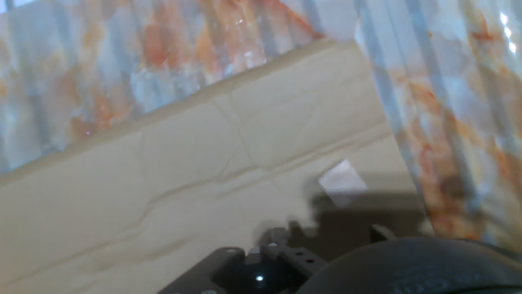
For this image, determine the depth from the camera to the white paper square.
Around 303 mm
